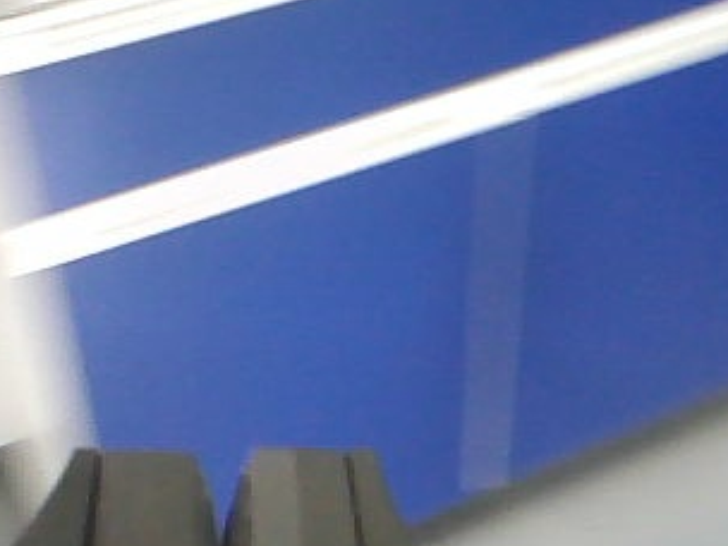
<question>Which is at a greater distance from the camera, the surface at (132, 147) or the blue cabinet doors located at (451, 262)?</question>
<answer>the blue cabinet doors located at (451, 262)</answer>
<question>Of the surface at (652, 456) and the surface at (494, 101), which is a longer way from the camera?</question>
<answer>the surface at (652, 456)</answer>
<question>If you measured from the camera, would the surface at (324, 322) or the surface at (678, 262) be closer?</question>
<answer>the surface at (324, 322)</answer>
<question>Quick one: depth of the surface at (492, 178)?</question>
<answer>~881 mm</answer>
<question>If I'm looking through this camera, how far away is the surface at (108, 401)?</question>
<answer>~823 mm</answer>
